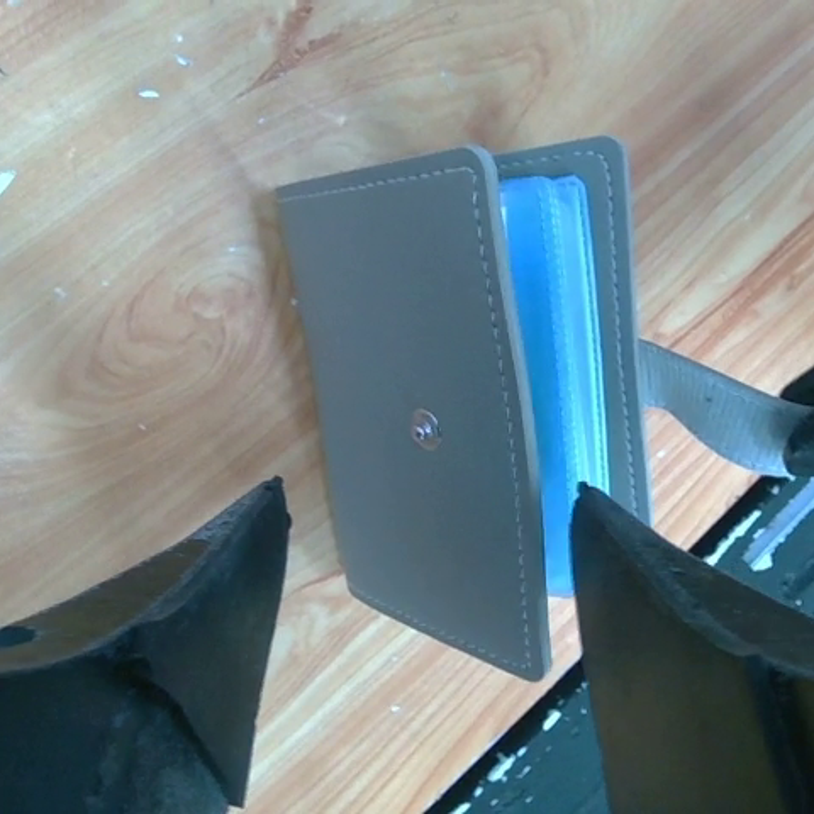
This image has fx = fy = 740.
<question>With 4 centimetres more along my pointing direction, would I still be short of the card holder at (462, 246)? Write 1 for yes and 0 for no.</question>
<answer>0</answer>
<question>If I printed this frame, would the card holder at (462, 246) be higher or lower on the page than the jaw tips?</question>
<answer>higher</answer>
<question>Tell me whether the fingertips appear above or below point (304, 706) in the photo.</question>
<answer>above</answer>
